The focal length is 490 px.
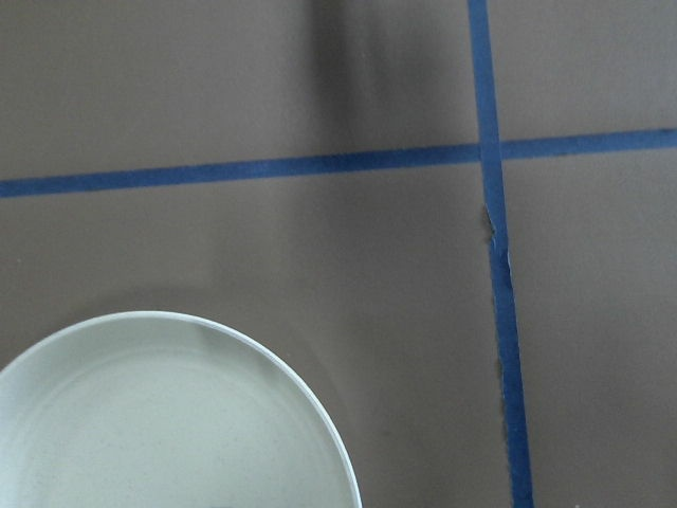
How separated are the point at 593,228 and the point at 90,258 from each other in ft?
0.862

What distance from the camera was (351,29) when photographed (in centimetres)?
26.5

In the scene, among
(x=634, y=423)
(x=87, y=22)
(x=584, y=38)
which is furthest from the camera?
(x=87, y=22)

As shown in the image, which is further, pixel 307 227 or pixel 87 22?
pixel 87 22

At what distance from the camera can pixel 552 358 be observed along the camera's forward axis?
0.788 feet

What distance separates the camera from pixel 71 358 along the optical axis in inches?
9.48

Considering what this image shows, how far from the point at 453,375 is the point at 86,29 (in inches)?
10.90

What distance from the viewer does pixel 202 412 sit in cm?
24.8

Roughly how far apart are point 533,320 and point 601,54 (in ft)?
0.468

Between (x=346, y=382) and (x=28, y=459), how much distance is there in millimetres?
165

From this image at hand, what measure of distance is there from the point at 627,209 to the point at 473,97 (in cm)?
9.6

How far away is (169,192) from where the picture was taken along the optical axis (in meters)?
0.263

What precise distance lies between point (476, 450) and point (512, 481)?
0.022 meters

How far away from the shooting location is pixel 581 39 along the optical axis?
25.5 centimetres

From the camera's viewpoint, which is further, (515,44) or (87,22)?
(87,22)

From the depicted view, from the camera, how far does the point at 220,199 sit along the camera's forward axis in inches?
10.27

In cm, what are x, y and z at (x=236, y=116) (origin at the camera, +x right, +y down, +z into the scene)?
(-5.6, -7.3, 26.5)

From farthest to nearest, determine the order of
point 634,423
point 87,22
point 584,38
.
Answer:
1. point 87,22
2. point 584,38
3. point 634,423

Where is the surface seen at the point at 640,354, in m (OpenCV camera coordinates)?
(0.146, 0.049, 0.238)

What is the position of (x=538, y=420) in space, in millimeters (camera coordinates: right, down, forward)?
(97, 82, 238)

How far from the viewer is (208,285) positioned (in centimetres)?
25.7

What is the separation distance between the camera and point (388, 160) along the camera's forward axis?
10.09 inches

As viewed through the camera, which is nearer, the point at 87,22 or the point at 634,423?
the point at 634,423
